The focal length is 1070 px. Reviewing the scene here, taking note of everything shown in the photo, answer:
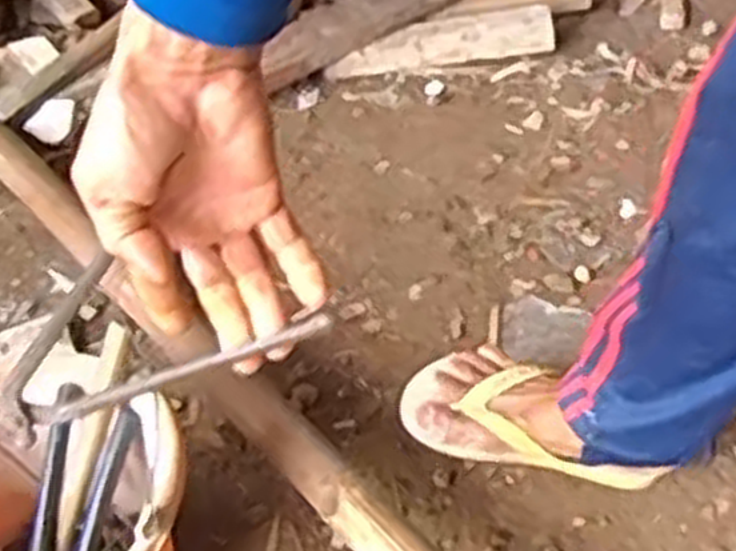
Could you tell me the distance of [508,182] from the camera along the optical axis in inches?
48.95

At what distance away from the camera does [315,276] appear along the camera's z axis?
534mm

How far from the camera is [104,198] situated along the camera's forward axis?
486mm

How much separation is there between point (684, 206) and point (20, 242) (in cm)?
84.3

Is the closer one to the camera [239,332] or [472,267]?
[239,332]

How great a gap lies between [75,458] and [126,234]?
416 millimetres

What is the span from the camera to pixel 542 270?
3.788 ft

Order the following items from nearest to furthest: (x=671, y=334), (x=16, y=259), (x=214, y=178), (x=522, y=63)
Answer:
(x=214, y=178) → (x=671, y=334) → (x=16, y=259) → (x=522, y=63)

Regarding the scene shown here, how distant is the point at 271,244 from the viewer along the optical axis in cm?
53.1

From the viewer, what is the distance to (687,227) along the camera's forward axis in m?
0.710

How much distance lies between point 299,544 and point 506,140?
1.883ft

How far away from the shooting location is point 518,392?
3.067 ft

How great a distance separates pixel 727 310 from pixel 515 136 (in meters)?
0.588

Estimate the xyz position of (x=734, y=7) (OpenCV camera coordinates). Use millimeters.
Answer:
(480, -351, 1426)

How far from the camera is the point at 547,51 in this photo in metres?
1.376

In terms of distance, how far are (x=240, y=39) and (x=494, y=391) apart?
536 mm

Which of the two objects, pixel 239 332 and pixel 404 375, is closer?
pixel 239 332

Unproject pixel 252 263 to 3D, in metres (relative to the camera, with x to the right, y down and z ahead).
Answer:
(-0.059, -0.006, 0.544)

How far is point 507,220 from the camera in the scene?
47.49 inches

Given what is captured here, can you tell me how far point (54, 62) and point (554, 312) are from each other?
2.491 feet

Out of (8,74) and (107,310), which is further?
(8,74)

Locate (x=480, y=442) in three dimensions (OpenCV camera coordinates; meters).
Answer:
(0.098, 0.145, 0.925)

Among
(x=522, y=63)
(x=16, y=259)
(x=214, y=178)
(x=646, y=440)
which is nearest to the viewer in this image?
(x=214, y=178)
